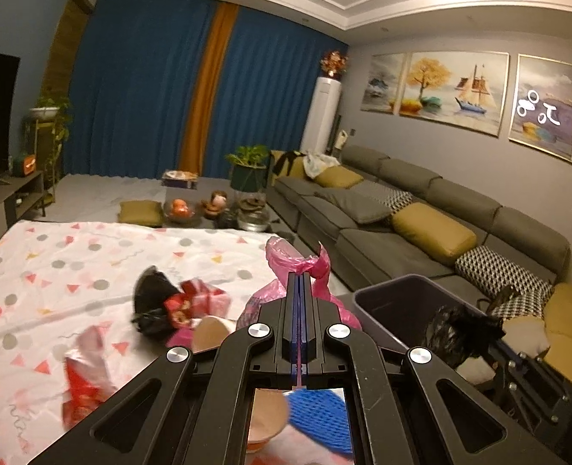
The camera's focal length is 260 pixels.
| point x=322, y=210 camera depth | 6.3 ft |
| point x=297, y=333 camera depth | 0.3 ft |
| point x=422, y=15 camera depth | 5.0 ft |
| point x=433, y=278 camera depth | 4.1 ft |
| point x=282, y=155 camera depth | 8.9 ft |
